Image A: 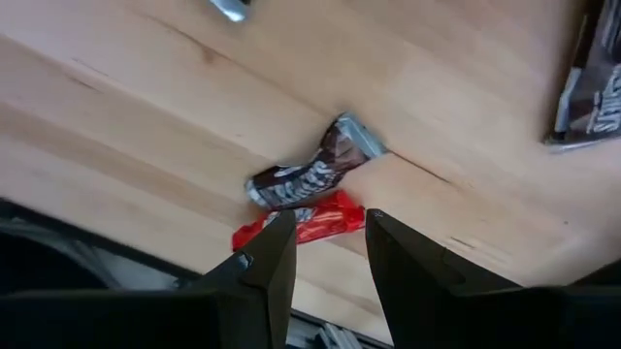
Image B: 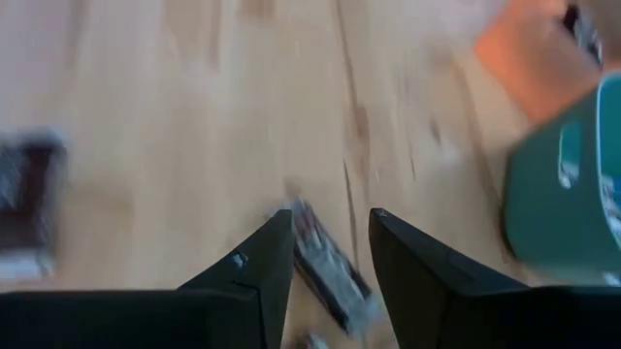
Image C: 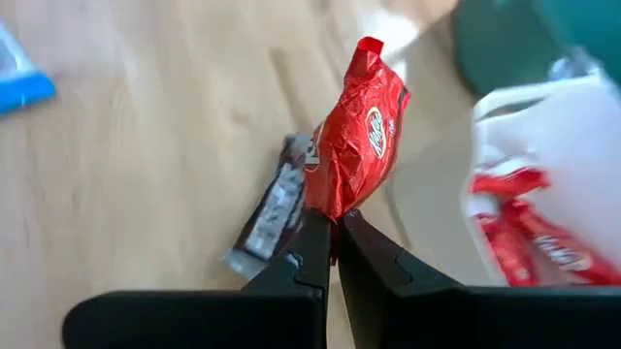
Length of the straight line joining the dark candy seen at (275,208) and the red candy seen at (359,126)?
0.074 m.
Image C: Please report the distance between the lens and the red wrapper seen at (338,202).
0.100 m.
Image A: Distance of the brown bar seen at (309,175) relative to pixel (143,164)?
0.108 m.
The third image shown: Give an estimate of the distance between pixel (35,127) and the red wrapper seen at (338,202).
0.148 m.
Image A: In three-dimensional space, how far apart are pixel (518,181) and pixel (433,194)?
0.043 m.
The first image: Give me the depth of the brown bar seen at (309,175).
0.162 m.
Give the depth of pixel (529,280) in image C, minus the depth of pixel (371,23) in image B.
-0.083 m.
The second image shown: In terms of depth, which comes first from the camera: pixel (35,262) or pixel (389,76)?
Pixel (35,262).
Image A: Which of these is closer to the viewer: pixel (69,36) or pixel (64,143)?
Pixel (69,36).
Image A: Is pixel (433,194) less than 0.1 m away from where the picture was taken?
No.
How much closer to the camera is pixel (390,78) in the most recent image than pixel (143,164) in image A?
0.070 m.
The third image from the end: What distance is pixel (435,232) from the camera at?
0.197 m.
